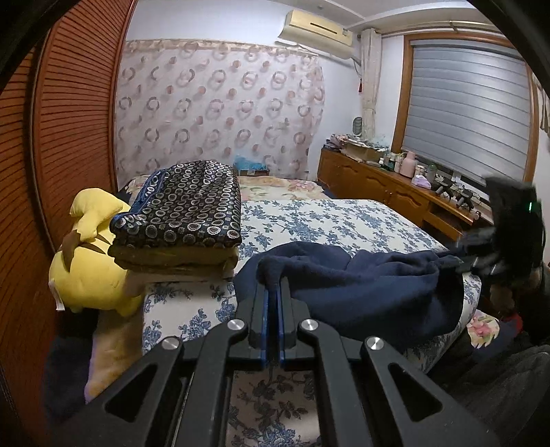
How far back from the lens is the spot at (x=367, y=172) (feet)? Answer in JSON.
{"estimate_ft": 5.7}
distance camera the spot at (x=224, y=111)
[feet] Answer in JSON.
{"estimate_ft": 6.0}
Looking at this photo, what's the depth of the spot at (x=297, y=157) (feet)? Answer in JSON.
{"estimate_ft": 7.5}
